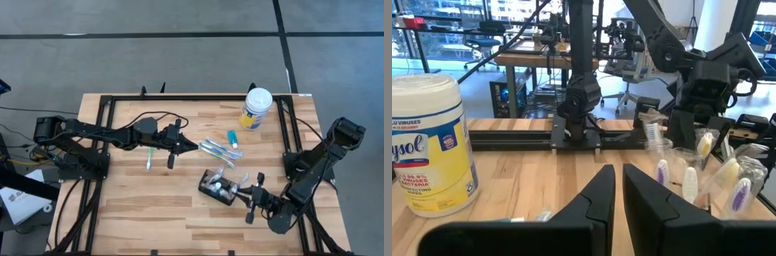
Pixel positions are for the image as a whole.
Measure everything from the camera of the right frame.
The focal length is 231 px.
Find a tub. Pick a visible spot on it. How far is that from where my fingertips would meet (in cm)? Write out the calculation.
Where the fingertips would meet: pixel (620, 170), depth ≈ 11.0 cm
Tub: pixel (422, 142), depth ≈ 31.3 cm
Forward = object depth - fingertip depth = 31.3 - 11.0 = 20.3 cm
Right of the fingertips ≈ -25.3 cm
Down from the fingertips ≈ -0.2 cm
Total distance = √(forward² + right² + down²) = √(20.3² + (-25.3)² + (-0.2)²) = 32.4 cm
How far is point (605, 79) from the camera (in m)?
3.69
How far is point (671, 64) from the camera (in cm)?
38.3
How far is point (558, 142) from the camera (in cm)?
57.2
